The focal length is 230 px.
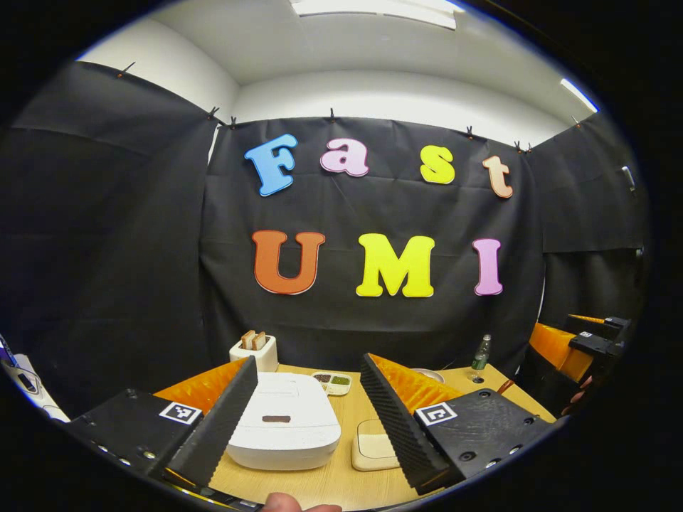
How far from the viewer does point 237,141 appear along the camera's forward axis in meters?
1.001

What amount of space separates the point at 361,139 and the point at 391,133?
0.168 m

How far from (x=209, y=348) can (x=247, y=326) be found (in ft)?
0.903

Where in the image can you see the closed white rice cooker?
(283, 425)

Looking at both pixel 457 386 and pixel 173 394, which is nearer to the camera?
pixel 173 394

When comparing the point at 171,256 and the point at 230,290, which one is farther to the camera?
the point at 230,290

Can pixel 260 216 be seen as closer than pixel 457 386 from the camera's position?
No

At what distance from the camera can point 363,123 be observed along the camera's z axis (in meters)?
0.997

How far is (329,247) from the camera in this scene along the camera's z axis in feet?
3.124

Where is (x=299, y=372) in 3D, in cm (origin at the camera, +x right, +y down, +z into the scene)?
(-15.0, 50.3, 74.8)

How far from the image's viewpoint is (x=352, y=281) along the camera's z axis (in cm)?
93.3

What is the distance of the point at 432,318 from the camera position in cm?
89.7

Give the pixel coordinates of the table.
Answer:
(326, 483)

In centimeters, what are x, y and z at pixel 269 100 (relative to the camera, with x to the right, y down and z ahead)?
(-46.9, -126.9, 119.9)

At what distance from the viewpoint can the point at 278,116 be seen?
113.3 centimetres

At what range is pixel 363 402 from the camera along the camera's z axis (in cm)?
56.5

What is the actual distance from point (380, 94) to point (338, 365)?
1.764 meters

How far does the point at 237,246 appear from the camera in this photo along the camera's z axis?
0.947m

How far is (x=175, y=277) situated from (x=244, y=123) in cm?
101.9
